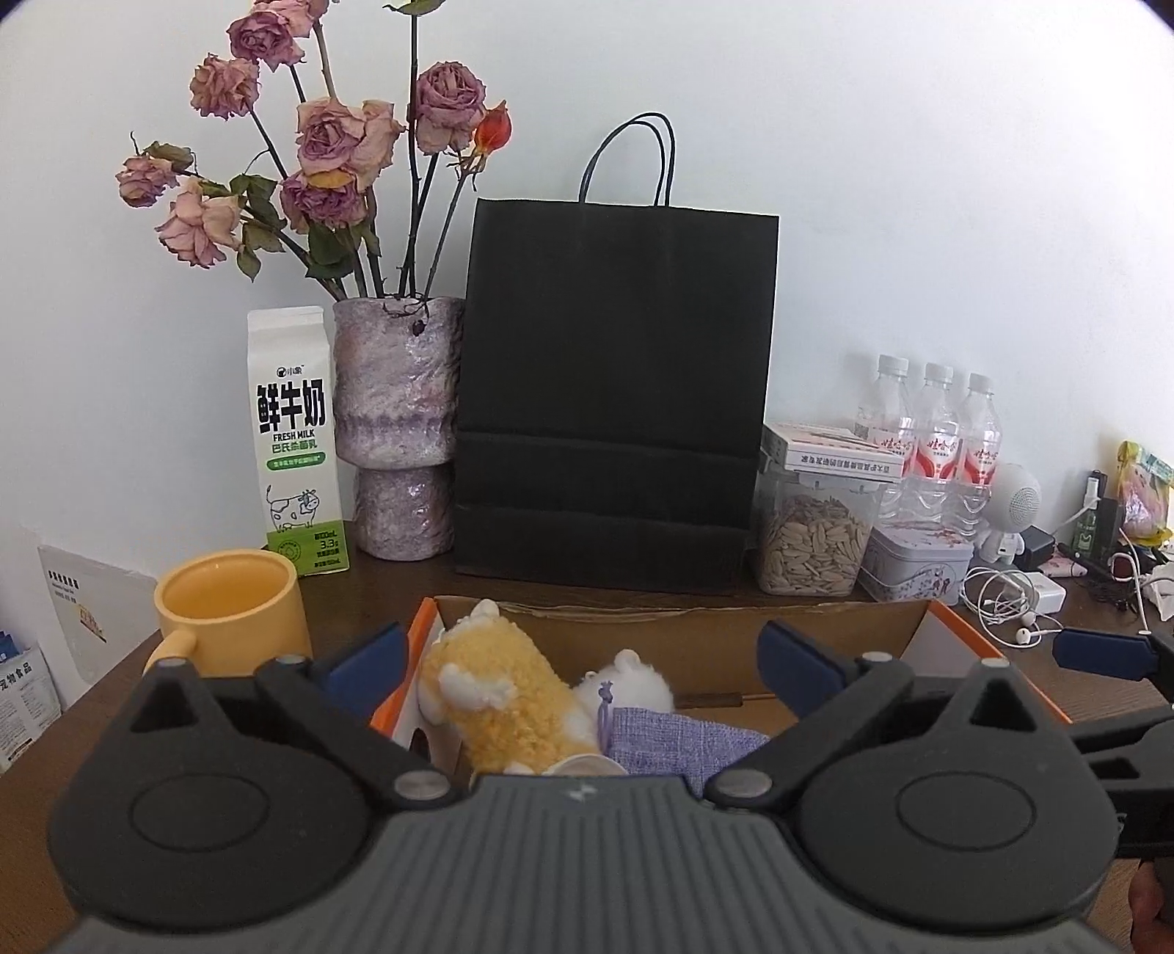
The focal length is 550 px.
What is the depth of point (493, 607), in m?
0.26
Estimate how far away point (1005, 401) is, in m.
0.52
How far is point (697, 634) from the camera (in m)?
0.31
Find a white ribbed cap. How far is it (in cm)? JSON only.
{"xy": [890, 365], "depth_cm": 49.0}
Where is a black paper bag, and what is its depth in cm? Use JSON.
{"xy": [617, 329], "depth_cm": 42.8}
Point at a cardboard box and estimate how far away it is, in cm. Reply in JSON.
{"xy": [703, 650], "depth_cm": 31.4}
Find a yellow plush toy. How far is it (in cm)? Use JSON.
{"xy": [486, 680], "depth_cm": 21.7}
